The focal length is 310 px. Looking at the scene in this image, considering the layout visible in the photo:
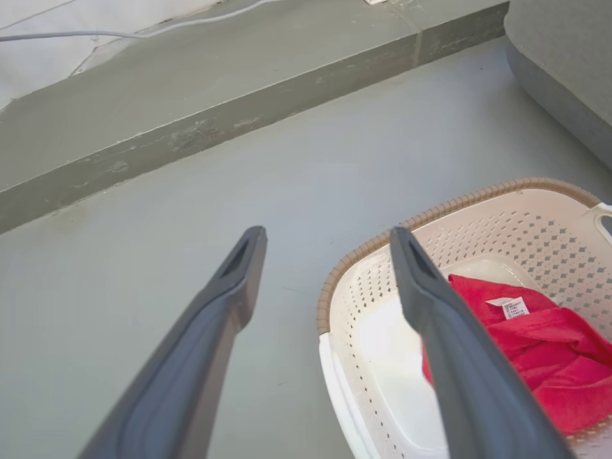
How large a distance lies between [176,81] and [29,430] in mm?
545

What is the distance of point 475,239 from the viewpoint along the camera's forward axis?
1.119ft

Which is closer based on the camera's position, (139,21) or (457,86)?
(457,86)

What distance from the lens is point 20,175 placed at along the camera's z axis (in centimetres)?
48.0

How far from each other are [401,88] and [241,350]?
0.513 m

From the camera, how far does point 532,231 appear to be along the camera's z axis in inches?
12.80

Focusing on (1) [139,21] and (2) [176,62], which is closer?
(2) [176,62]

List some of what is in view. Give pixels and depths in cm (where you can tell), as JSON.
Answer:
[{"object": "clothing", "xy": [547, 357], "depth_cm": 27.9}, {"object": "basket", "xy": [483, 194], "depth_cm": 29.1}, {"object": "raised concrete step", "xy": [164, 128], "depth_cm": 49.0}, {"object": "thin cable", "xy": [99, 32]}]

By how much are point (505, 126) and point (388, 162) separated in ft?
0.681

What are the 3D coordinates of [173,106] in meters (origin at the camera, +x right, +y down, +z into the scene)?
(-0.216, -0.202, 0.505)

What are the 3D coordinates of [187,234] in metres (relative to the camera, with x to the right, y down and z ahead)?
(-0.181, 0.008, 0.481)

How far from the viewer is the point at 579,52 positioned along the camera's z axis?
342mm

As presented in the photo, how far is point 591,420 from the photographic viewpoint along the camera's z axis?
239 mm

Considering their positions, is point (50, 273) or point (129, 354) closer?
point (129, 354)

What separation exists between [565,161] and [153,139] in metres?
0.644

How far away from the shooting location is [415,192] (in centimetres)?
46.2

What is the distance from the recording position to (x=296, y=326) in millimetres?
400

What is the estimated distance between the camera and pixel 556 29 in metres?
0.357
